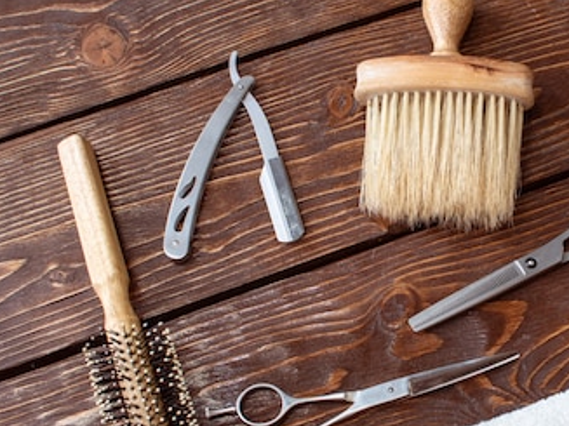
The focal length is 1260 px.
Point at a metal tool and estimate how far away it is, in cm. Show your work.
Location: (352, 399)
Endpoints: (209, 416), (515, 357)
Apparent size = sqrt((515 - 209)**2 + (416 - 357)**2) = 312 px
Real size ~ 16.7 cm
Depth = focal length * real size / apparent size = 1260 * 16.7 / 312 = 67.4 cm
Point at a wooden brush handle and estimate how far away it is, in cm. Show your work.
Location: (96, 232)
Endpoints: (70, 136), (124, 329)
Apparent size = sqrt((124 - 70)**2 + (329 - 136)**2) = 200 px
Real size ~ 11.0 cm
Depth = focal length * real size / apparent size = 1260 * 11.0 / 200 = 69.3 cm
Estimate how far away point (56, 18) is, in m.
0.74
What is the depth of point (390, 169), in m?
0.69
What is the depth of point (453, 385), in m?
0.68
